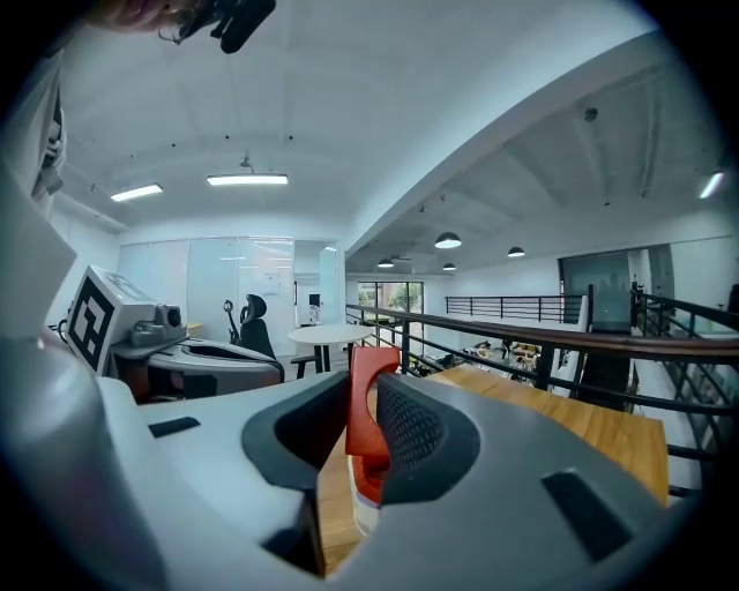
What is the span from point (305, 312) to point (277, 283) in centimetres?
273.9

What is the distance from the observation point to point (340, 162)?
2.772 m

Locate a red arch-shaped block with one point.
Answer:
(360, 405)

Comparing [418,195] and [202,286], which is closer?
[418,195]

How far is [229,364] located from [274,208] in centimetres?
390.5

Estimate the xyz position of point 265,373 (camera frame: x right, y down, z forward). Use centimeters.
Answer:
(-7.8, 6.6, 11.8)

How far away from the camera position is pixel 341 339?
65.69 inches

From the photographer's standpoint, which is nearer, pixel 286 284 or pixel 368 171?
pixel 368 171

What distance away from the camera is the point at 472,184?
10.283ft

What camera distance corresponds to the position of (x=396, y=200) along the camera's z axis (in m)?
1.705

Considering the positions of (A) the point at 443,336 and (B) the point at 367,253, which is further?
(A) the point at 443,336

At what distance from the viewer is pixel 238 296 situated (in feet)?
9.659

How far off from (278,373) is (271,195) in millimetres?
4041

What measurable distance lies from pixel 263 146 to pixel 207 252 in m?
2.261

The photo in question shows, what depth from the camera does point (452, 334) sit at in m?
7.977

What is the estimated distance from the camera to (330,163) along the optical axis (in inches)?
109.26

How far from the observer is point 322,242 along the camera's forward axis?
3692mm

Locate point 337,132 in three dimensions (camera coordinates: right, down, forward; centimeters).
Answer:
(-41.5, -241.1, 210.4)
